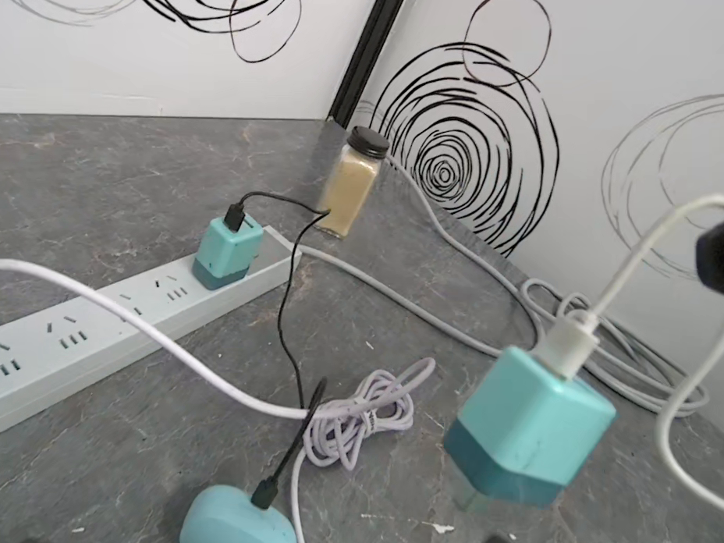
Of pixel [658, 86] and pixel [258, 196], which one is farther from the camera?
pixel [658, 86]
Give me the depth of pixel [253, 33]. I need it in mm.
694
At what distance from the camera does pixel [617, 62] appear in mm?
684
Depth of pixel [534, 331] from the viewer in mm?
619
